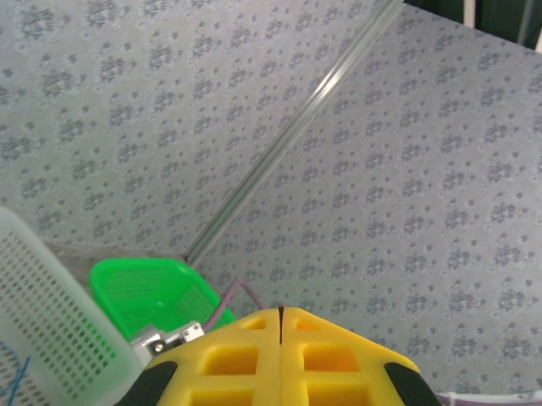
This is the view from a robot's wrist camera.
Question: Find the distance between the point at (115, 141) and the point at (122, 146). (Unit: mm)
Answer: 19 mm.

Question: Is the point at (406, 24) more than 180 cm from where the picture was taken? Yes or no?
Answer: No.

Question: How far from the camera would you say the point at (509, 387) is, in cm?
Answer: 61.5 cm.

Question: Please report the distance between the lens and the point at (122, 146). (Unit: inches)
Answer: 25.9 in.

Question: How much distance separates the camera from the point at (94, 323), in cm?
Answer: 44.2 cm.

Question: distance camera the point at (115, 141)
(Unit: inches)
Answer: 25.3 in.

